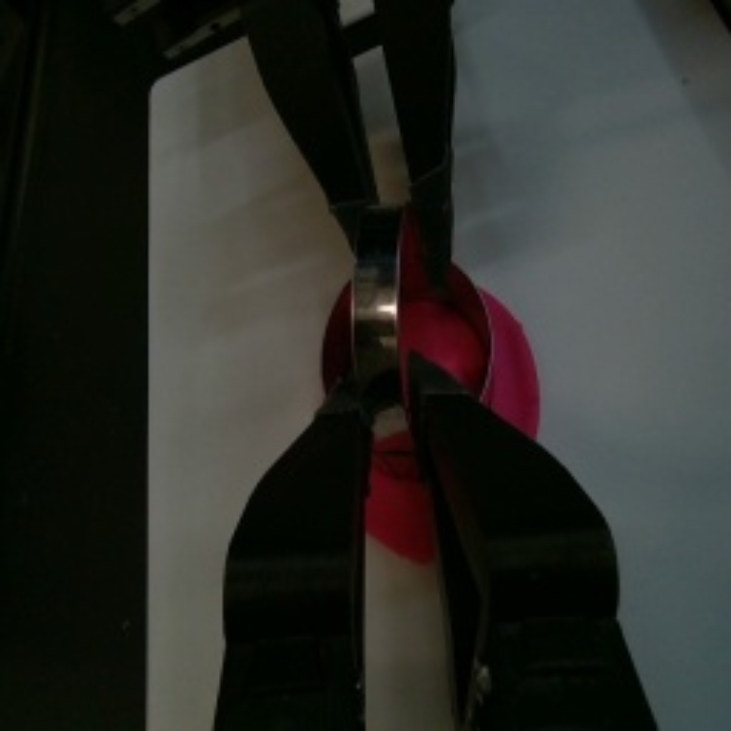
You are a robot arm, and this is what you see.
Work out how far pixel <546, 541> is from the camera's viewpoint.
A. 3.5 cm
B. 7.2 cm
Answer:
B. 7.2 cm
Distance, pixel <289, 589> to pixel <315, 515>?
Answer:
1.3 cm
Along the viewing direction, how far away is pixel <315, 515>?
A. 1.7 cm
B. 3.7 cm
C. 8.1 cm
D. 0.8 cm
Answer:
C. 8.1 cm
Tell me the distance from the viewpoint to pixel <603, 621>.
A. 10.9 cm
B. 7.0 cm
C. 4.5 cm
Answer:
B. 7.0 cm
